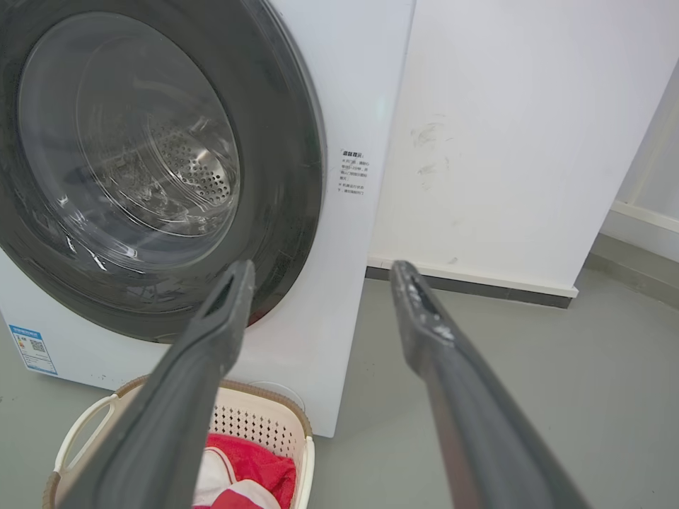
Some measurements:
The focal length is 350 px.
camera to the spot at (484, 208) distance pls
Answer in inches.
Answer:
40.0
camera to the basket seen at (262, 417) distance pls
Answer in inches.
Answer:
21.8
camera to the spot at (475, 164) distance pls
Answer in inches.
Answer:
38.1
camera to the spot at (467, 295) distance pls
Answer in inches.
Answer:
44.4
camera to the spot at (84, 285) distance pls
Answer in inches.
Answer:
18.4
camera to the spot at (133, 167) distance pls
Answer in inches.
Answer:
17.9
